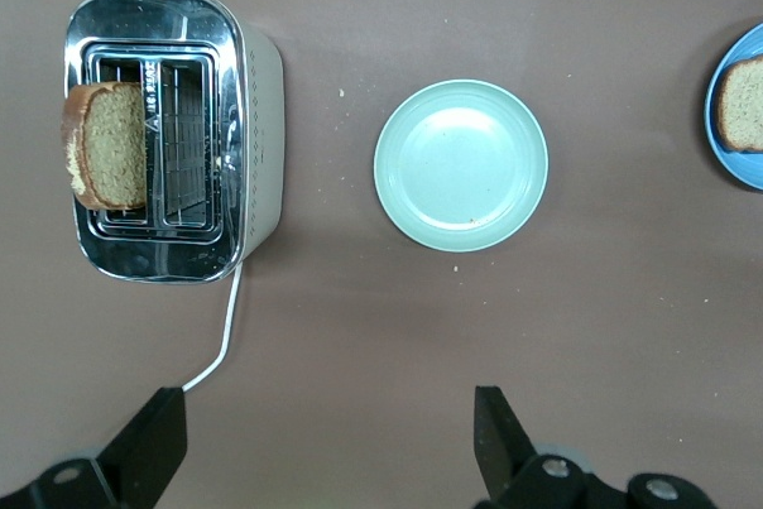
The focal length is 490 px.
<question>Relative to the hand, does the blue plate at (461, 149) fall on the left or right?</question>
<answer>right</answer>
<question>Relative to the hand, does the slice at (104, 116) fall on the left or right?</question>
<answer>left</answer>
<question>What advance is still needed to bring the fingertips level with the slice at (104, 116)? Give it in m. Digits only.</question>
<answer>0.230</answer>
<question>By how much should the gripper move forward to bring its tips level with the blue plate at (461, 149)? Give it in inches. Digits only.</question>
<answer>16.5</answer>
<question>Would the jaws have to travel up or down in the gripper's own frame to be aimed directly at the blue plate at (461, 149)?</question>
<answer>up</answer>
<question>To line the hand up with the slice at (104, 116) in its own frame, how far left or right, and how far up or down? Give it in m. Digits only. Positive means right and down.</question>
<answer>(-0.194, -0.117)</answer>
